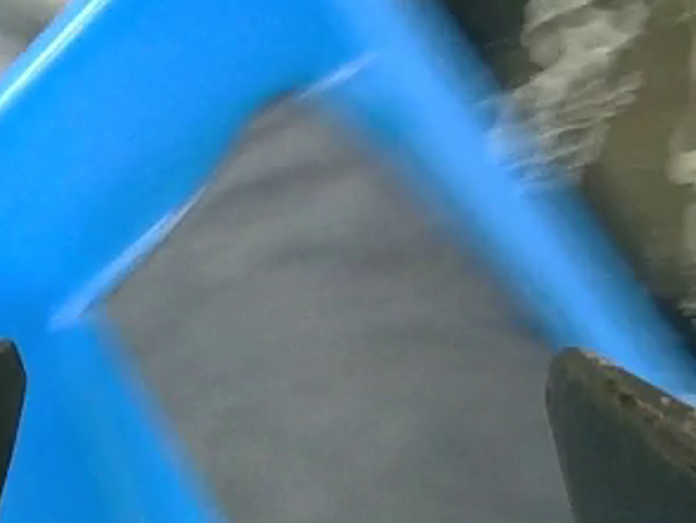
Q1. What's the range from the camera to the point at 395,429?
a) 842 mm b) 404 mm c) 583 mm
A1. b

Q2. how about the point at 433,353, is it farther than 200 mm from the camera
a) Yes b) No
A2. a

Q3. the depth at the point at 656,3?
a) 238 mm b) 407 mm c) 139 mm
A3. b

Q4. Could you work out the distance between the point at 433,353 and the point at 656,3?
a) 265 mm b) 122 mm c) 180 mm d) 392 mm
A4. c

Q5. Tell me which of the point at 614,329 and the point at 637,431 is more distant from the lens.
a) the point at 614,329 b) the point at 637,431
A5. a

